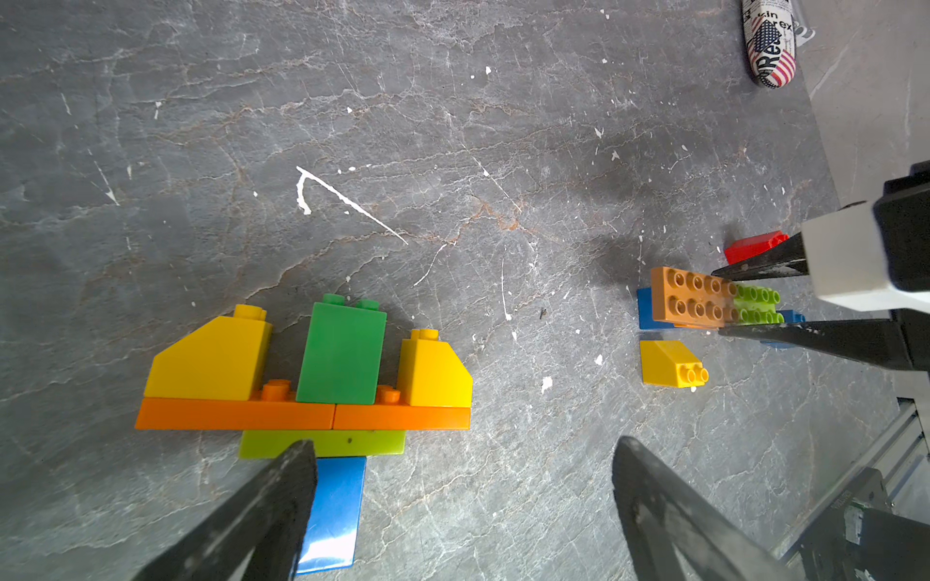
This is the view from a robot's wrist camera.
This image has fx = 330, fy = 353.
(1) Relative to the green brick seen at x=340, y=366, is a leftward gripper move in the camera view a move toward or away from it?
[a] away from [b] toward
Solution: [b] toward
(2) If you had to nudge the yellow brick seen at x=211, y=366 out of the gripper's reach, which direction, right or left, in the camera frame would you nudge it?
[a] left [b] right
Solution: [a] left
